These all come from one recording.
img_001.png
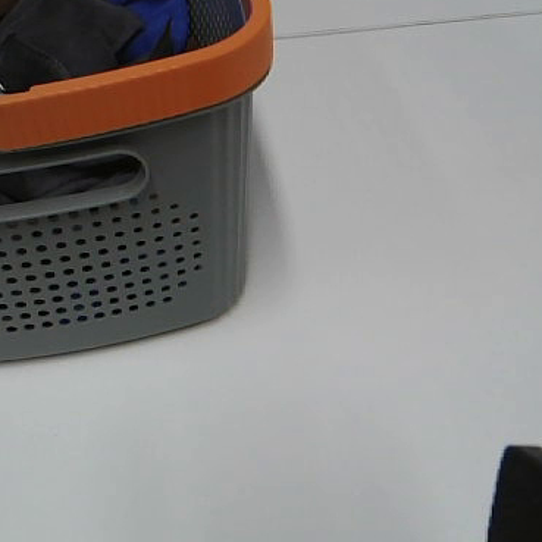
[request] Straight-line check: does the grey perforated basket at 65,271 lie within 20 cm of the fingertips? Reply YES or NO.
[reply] NO
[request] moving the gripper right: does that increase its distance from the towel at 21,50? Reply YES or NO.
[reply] YES
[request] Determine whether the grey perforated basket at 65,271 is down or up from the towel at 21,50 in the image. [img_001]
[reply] down
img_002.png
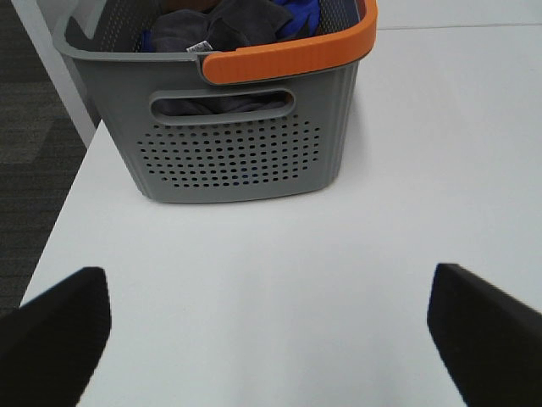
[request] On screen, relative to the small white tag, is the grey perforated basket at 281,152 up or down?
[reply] down
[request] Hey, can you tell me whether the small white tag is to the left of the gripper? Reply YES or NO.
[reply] YES
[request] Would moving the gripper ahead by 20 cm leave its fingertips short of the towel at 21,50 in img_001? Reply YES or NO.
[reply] YES
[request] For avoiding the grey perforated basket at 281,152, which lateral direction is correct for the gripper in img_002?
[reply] left
